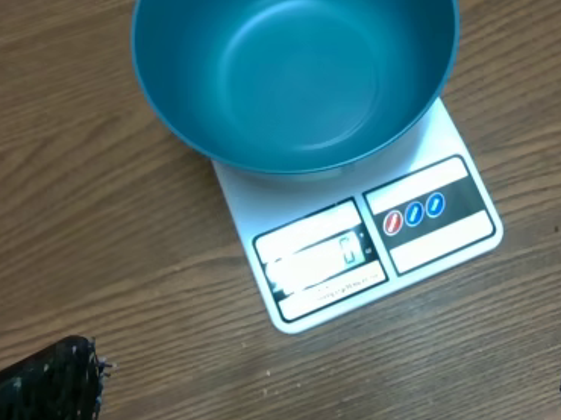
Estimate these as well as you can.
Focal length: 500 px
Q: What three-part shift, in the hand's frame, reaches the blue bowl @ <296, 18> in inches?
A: 1 inch to the left / 1 inch up / 10 inches forward
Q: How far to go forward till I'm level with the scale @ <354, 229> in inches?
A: approximately 7 inches
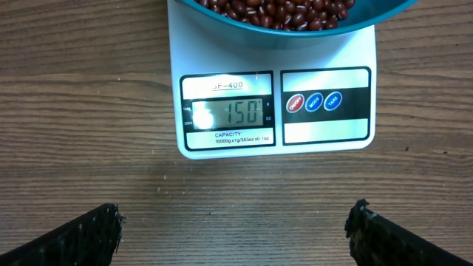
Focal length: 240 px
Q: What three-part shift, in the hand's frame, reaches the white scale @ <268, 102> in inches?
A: 1 inch to the right / 1 inch up / 4 inches forward
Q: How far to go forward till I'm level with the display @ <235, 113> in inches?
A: approximately 4 inches
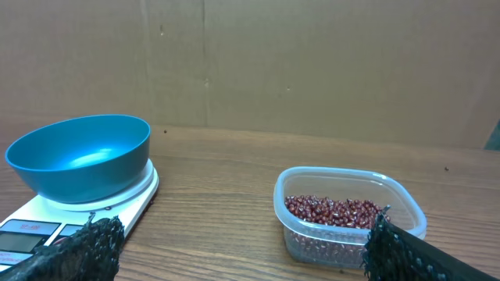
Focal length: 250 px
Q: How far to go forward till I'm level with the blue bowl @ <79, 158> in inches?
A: approximately 11 inches
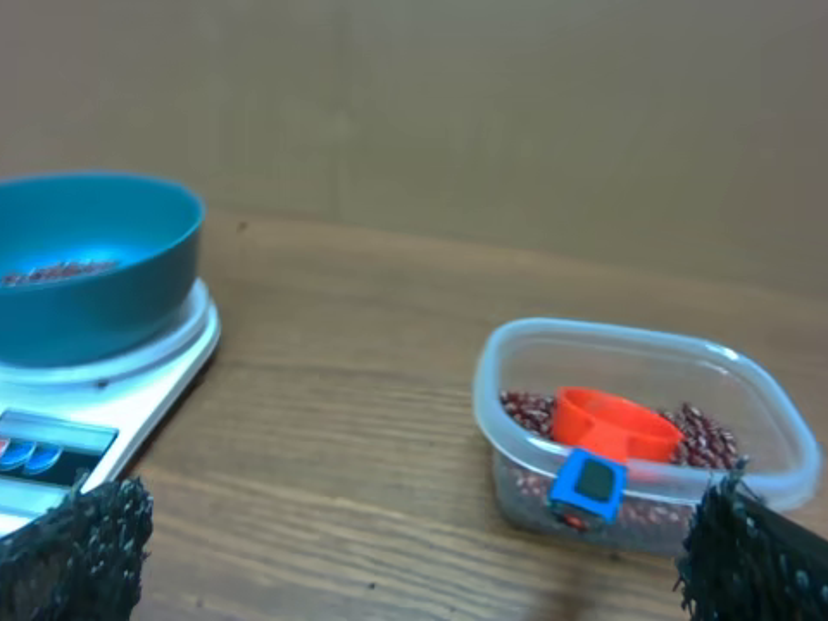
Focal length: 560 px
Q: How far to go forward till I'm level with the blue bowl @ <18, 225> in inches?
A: approximately 12 inches
